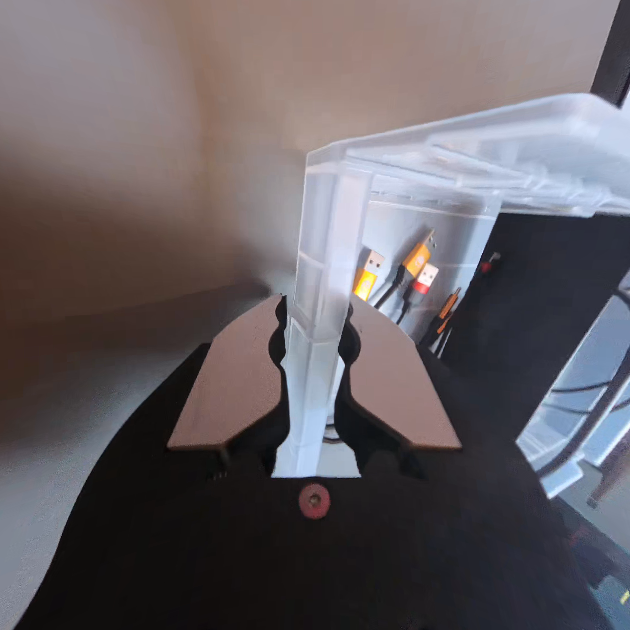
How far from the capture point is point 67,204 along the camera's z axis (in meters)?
0.10

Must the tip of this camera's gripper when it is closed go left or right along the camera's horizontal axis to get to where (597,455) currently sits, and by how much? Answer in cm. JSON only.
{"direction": "right", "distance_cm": 25.6}

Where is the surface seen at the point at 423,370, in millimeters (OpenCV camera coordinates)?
(34, 17, 83)

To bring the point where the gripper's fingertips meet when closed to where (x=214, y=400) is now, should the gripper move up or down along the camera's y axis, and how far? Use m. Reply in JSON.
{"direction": "down", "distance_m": 0.032}

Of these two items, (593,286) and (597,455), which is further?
(597,455)

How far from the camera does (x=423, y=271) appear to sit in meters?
0.18

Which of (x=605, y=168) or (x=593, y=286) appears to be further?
(x=593, y=286)

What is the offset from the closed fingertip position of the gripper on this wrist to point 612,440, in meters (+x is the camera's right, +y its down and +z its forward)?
(0.272, 0.123, 0.097)

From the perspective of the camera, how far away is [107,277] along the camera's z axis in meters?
0.11

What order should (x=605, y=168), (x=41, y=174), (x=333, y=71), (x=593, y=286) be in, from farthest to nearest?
(x=593, y=286) → (x=333, y=71) → (x=41, y=174) → (x=605, y=168)

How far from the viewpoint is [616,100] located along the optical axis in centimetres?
19.5

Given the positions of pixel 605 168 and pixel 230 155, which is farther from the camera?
pixel 230 155

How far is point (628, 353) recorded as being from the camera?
181 mm

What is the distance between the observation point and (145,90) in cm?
9.4

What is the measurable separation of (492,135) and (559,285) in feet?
0.48

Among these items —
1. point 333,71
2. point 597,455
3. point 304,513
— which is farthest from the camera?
point 597,455

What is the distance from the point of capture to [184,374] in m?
0.08

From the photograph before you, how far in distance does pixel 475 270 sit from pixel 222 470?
21.8 centimetres

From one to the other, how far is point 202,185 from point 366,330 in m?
0.09

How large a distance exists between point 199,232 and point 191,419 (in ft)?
0.28

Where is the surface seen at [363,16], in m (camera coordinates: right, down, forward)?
(0.020, -0.125, 0.111)

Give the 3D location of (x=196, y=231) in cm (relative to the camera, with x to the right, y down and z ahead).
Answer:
(-5.4, -3.8, 12.0)

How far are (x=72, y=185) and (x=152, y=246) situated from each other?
31 mm

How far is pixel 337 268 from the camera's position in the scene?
0.10 meters

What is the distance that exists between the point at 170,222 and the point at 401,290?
0.473 ft

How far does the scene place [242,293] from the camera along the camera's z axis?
0.465ft

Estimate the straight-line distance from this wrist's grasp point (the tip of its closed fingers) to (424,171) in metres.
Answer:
0.08
